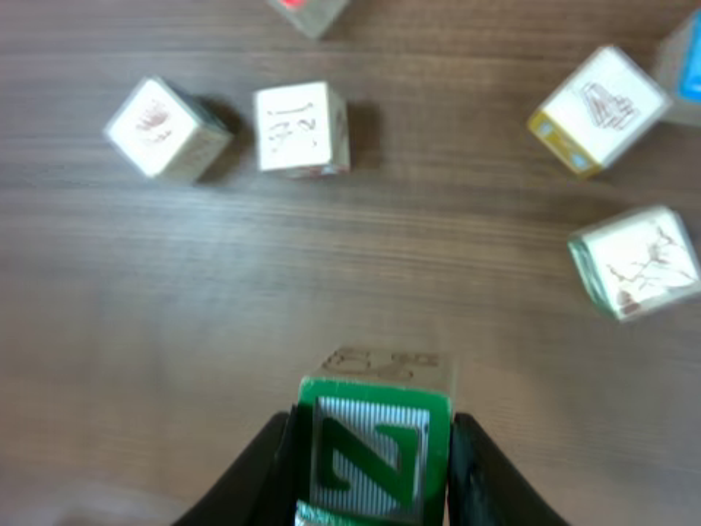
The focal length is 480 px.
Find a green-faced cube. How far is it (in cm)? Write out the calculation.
Location: (631, 253)
Edge pixels: (619, 217), (654, 308)
Size in the image = √((654 - 619)² + (308 - 217)²) = 97 px
Actual size ≈ 3.4 cm
Distance from the camera = focal length · actual size / size in the image = 480 · 3.4 / 97 = 16.8 cm
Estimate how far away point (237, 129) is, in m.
0.217
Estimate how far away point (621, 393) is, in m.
0.197
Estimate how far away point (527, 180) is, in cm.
19.7
